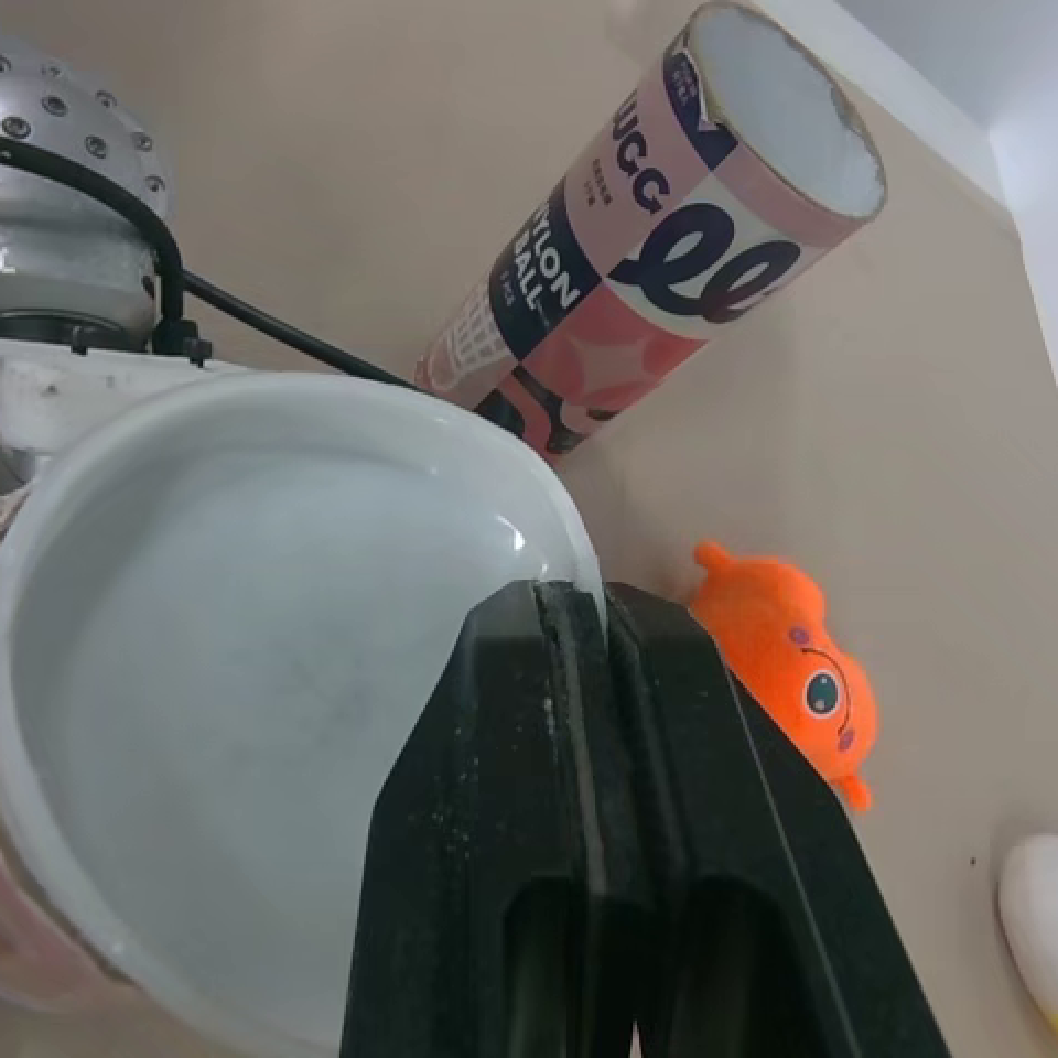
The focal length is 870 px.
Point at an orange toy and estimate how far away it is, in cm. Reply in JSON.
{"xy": [763, 611], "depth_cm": 31.1}
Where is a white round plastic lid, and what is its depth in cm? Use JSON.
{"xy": [228, 594], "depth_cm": 9.8}
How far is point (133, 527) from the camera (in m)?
0.091
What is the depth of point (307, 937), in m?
0.089
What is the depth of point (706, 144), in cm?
21.4
